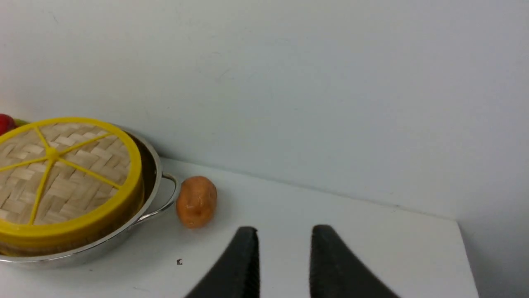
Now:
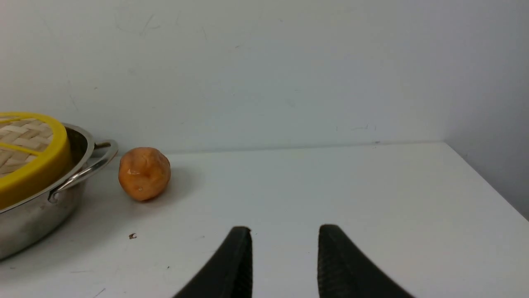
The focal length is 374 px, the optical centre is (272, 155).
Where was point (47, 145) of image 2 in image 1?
[126, 176]
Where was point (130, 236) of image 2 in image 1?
[177, 262]
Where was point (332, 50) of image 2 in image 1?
[381, 134]
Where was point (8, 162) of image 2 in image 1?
[96, 195]
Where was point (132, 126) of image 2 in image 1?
[191, 140]
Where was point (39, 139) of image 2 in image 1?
[119, 168]
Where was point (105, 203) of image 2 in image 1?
[161, 216]
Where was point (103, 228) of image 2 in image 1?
[158, 246]
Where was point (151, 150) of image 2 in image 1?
[205, 189]
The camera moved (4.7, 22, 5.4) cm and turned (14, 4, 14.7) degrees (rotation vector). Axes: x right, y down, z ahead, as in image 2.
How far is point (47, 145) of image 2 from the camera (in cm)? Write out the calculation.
Same point in image 1: (126, 176)
Lens distortion: small
Corrected for the turn = (126, 176) rotated by (-14, -4, -14.7) degrees = (109, 316)
Disparity in y = 316 − 145 = 171 px
Pixels from centre = 316 − 155 = 161 px
Depth = (focal length × move down − pixels from centre × move ahead) ÷ disparity = (374 × 22 − 161 × 5.4) ÷ 171 = (8228 − 869.4) ÷ 171 = 7358.6 ÷ 171 = 43.0 cm
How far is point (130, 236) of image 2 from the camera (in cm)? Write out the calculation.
Same point in image 1: (177, 262)
Lens distortion: small
Corrected for the turn = (177, 262) rotated by (-14, -4, -14.7) degrees = (183, 401)
Disparity in y = 401 − 236 = 165 px
Pixels from centre = 401 − 155 = 246 px
Depth = (focal length × move down − pixels from centre × move ahead) ÷ disparity = (374 × 22 − 246 × 5.4) ÷ 165 = (8228 − 1328.4) ÷ 165 = 6899.6 ÷ 165 = 41.8 cm
